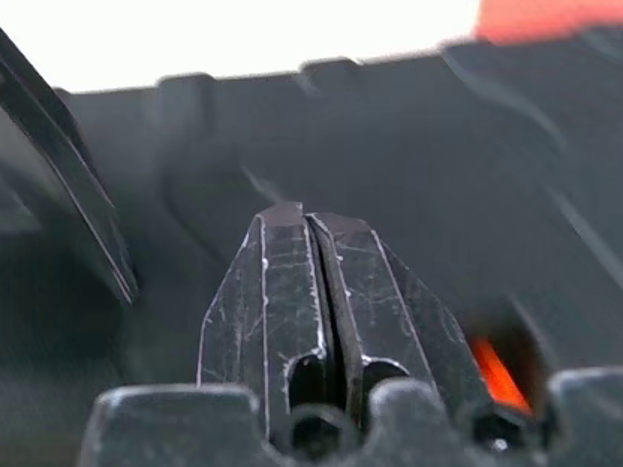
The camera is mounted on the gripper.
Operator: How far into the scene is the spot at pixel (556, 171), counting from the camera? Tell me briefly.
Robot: It's 17.5 centimetres away.
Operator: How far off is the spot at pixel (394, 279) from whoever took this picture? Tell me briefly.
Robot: Maybe 7.5 centimetres.
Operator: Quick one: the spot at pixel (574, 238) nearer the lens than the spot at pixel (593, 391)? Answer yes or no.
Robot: no
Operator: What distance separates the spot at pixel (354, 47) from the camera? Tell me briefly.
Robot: About 34.3 centimetres.
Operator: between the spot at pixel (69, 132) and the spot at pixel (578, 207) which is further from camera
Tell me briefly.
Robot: It would be the spot at pixel (578, 207).
